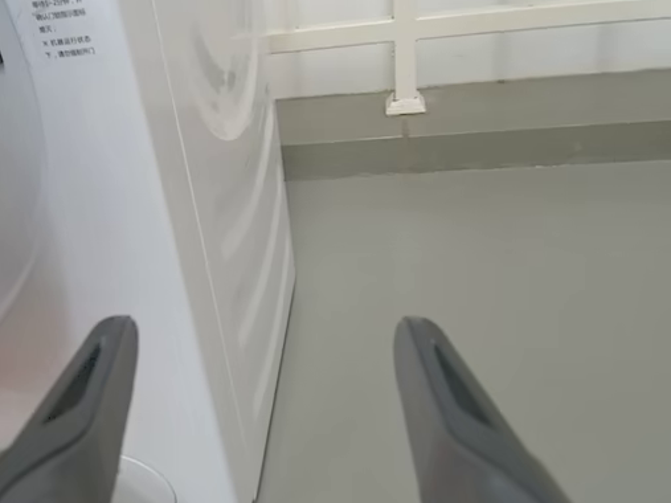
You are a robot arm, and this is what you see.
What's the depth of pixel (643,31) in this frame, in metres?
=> ~1.186 metres
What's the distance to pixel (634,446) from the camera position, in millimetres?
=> ~625 millimetres
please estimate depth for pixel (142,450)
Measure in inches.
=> ~19.3 inches
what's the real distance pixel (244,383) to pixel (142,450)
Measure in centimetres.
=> ~10.0 centimetres
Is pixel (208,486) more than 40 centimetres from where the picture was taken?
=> yep
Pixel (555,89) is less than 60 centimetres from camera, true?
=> nope
